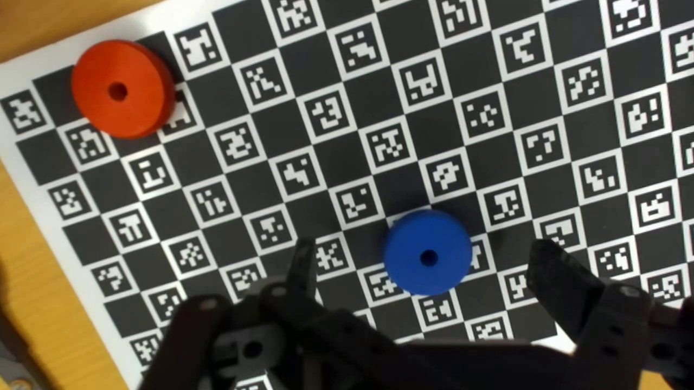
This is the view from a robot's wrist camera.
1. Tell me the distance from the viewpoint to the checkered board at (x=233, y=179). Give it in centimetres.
17.1 centimetres or so.
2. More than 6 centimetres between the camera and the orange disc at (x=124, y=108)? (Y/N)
Y
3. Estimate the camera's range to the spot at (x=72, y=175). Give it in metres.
Close to 0.173 metres.
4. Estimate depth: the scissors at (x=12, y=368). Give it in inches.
It's about 8.3 inches away.
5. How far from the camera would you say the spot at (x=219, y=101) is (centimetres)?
Roughly 16.2 centimetres from the viewpoint.
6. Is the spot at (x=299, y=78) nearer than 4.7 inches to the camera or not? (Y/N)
N
